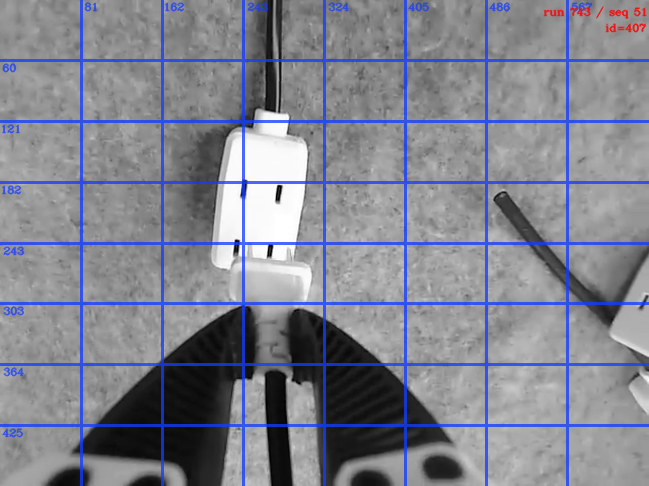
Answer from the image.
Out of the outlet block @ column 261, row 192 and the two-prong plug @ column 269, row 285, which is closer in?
the two-prong plug
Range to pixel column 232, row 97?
0.179 m
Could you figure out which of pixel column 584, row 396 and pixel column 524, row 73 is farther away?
pixel column 584, row 396
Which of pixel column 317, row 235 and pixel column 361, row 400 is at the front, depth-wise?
pixel column 361, row 400
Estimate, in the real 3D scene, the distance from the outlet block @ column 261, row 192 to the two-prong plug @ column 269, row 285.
0.049 m
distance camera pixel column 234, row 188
0.170 m
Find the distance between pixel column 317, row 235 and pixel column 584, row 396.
0.185 m
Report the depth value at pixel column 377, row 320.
0.222 m
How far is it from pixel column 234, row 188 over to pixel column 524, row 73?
0.129 m
